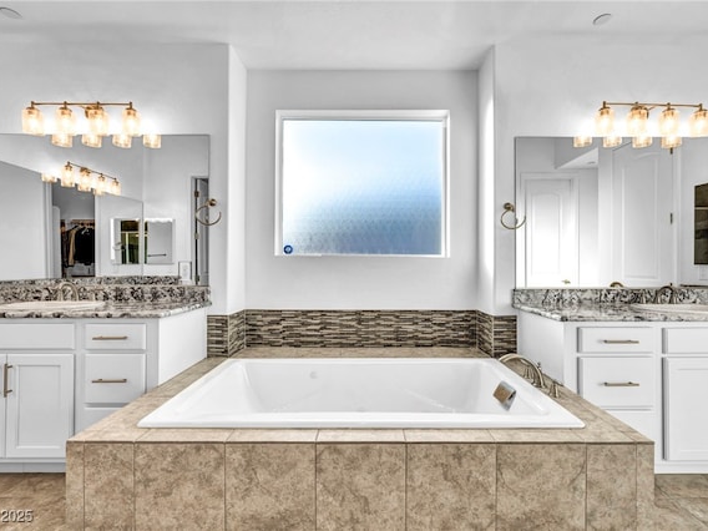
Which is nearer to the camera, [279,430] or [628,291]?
[279,430]

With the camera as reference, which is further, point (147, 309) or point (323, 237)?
point (323, 237)

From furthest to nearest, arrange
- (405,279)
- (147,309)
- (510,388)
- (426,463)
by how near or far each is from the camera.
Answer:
(405,279)
(147,309)
(510,388)
(426,463)

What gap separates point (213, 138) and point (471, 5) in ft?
5.37

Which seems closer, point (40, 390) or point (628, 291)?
point (40, 390)

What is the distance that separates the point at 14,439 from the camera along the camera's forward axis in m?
2.30

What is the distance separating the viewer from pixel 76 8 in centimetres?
243

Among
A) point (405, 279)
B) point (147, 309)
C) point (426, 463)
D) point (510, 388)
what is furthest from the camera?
point (405, 279)

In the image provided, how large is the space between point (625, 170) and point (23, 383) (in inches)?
140

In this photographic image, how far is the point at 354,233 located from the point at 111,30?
1.88m

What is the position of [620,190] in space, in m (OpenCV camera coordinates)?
(1.62, -0.46, 2.73)

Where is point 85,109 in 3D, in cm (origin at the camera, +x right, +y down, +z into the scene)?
(-161, -94, 274)

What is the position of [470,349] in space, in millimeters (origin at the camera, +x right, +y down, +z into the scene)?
(770, 555, 2968)

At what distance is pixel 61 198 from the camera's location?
110 inches

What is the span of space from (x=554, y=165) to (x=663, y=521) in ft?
6.28

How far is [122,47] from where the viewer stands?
9.12 feet

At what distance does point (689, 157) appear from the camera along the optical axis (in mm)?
2737

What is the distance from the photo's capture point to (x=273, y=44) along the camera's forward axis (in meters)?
2.73

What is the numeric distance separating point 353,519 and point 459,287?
188cm

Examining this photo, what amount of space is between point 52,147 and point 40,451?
1765 millimetres

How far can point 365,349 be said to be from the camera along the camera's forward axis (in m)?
2.97

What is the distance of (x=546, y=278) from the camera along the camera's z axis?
2.76 meters

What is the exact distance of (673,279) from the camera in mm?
2747
